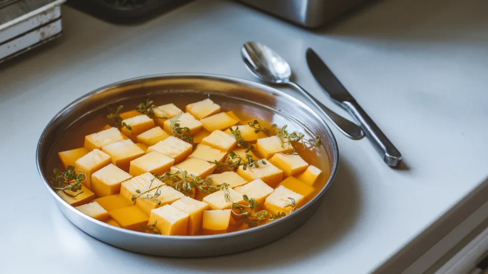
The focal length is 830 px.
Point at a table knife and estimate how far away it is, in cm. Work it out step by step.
Position in the image: (352, 108)
Endpoints: (307, 49), (399, 163)
Apparent span = sqrt((399 - 307)^2 + (163 - 49)^2) = 146 px
Actual span ≈ 15.7 cm
Distance = focal length * actual span / apparent span = 830 * 15.7 / 146 = 89.3 cm
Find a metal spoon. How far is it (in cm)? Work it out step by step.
Position in the image: (282, 76)
Endpoints: (242, 46), (360, 138)
Apparent span = sqrt((360 - 242)^2 + (138 - 46)^2) = 150 px
Actual span ≈ 17.1 cm
Distance = focal length * actual span / apparent span = 830 * 17.1 / 150 = 94.6 cm
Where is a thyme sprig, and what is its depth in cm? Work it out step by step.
Position in the image: (238, 162)
Endpoints: (207, 161), (265, 161)
Apparent span = 265 - 207 = 58 px
Actual span ≈ 5.6 cm
Distance = focal length * actual span / apparent span = 830 * 5.6 / 58 = 80.1 cm
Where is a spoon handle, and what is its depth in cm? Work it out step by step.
Position in the image: (331, 114)
Endpoints: (287, 81), (362, 137)
Apparent span = sqrt((362 - 287)^2 + (137 - 81)^2) = 94 px
Actual span ≈ 9.8 cm
Distance = focal length * actual span / apparent span = 830 * 9.8 / 94 = 86.5 cm
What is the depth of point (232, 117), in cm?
86.0
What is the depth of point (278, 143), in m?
0.816
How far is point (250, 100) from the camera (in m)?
0.886
